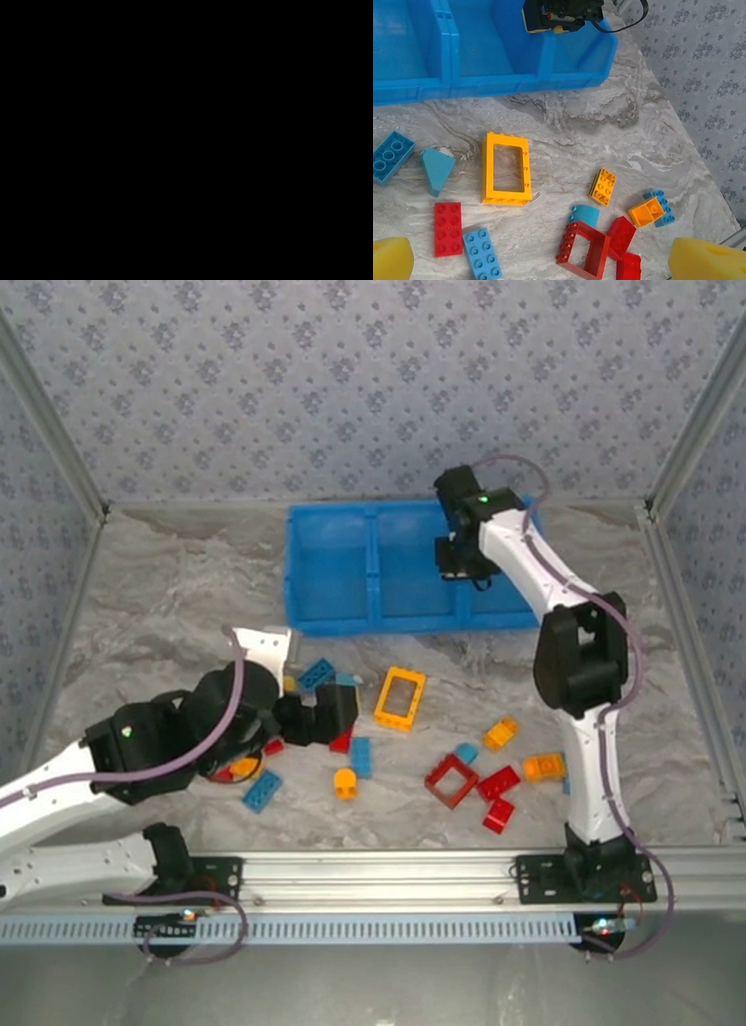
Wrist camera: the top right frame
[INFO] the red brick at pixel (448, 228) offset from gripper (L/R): 11.1 cm left.
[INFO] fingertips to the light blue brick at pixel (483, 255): 25.2 cm.
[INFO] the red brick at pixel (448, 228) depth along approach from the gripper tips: 17.7 cm.
